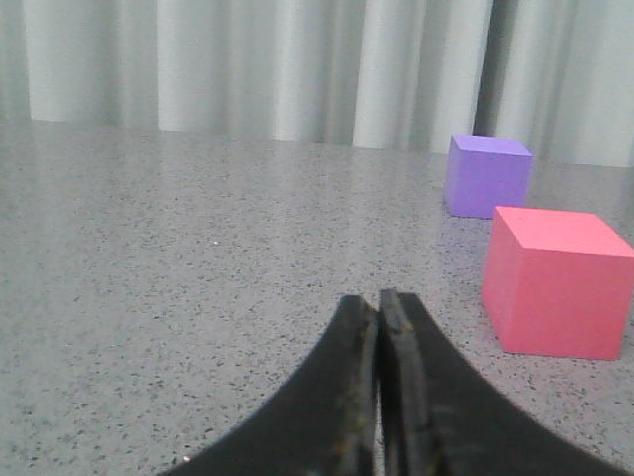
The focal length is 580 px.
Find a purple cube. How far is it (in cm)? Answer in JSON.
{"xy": [489, 168], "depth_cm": 48.3}
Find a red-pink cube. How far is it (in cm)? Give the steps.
Position in the image: (560, 271)
Opposite edges: (484, 276), (631, 291)
Span in the image = √((631 - 484)² + (291 - 276)²) = 148 px
True span ≈ 8.1 cm
Distance from the camera = focal length × true span / span in the image = 580 × 8.1 / 148 = 31.7 cm
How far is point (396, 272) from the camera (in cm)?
38.3
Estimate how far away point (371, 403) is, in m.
0.090
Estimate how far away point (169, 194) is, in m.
0.486
